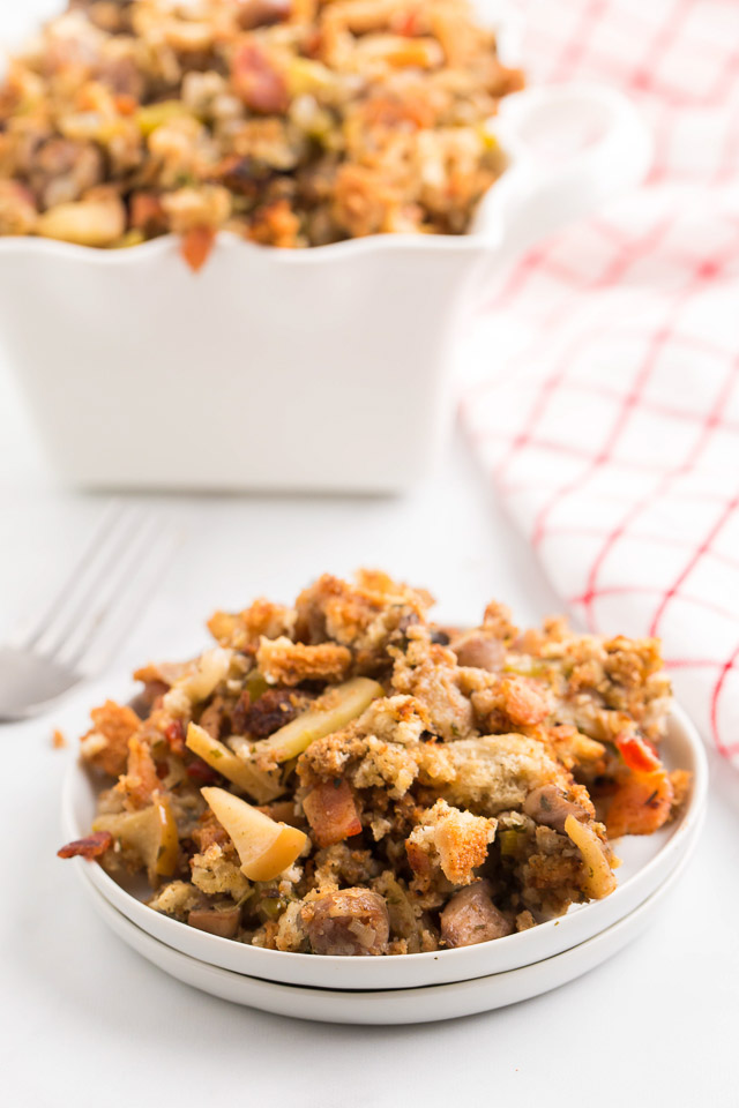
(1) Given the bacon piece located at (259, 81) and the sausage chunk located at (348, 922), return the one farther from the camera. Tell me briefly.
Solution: The bacon piece is more distant.
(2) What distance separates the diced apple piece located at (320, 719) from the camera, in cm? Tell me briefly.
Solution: 48.1 centimeters or so.
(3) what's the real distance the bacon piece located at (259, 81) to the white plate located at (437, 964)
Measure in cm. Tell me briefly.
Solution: About 34.9 centimeters apart.
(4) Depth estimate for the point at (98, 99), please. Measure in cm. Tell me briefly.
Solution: Around 65.5 centimeters.
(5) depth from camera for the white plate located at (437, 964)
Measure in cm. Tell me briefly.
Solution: Looks like 43.5 centimeters.
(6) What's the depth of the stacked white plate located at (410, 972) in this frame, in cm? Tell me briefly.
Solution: Roughly 43.7 centimeters.
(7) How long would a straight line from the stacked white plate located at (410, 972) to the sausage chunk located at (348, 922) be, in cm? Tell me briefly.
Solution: It comes to 1.9 centimeters.
